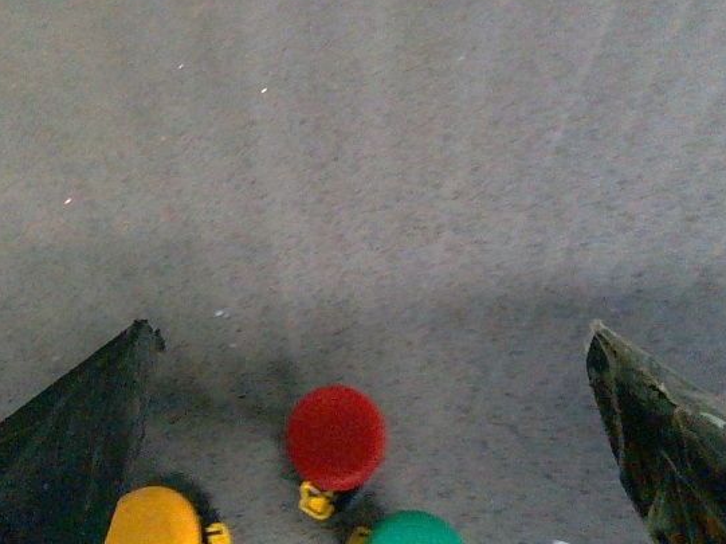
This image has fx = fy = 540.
In the camera image, is it false that the yellow button at 152,516 isn't on the red-capped button at 337,430's left?
1) yes
2) no
Answer: 1
Sweeping the red-capped button at 337,430 closer to the yellow button at 152,516: fingers go on which side of the red-capped button at 337,430, left or right, in the camera view?
1) right
2) left
Answer: 1
